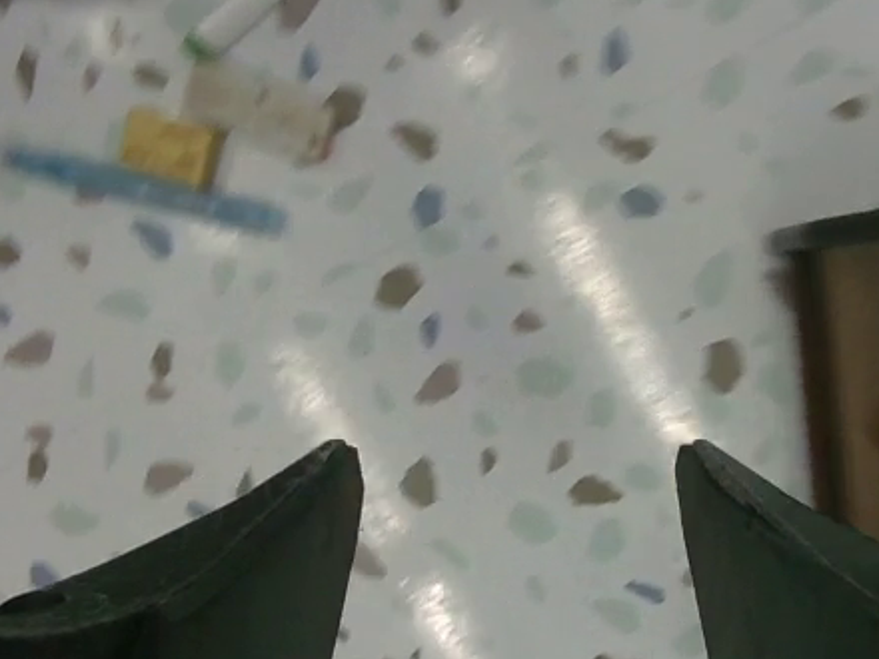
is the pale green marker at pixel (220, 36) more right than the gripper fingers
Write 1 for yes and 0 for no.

0

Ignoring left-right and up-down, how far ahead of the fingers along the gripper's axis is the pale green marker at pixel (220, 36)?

approx. 8.0 in

